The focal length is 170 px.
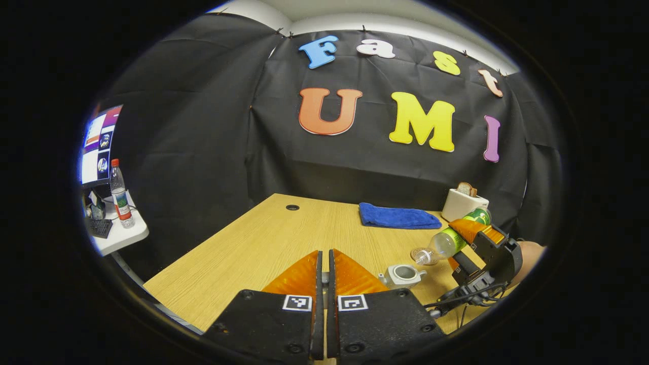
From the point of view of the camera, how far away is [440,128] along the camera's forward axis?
0.57m

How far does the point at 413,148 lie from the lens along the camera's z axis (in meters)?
0.63

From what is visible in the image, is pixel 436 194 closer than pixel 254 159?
Yes

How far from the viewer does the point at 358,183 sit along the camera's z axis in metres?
0.70

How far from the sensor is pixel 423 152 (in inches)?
24.22

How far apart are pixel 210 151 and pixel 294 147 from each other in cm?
40.1

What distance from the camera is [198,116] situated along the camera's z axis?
18.54 inches

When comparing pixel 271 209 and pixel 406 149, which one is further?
pixel 406 149

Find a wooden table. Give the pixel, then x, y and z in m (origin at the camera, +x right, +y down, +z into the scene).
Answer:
(263,243), at (-0.145, 0.157, 0.348)

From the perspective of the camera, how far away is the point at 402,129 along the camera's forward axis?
2.064 ft

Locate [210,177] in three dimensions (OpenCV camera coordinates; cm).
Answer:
(-51.3, -4.0, 60.1)

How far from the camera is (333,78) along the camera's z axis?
676 mm

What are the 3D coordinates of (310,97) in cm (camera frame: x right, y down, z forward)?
(-7.1, -51.1, 71.1)

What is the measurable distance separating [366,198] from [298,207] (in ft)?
0.99

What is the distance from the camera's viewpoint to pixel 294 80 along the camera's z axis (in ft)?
2.33

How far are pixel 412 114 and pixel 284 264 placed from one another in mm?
800

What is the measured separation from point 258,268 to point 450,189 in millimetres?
765

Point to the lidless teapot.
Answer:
[403,275]

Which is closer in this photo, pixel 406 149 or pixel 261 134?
pixel 406 149
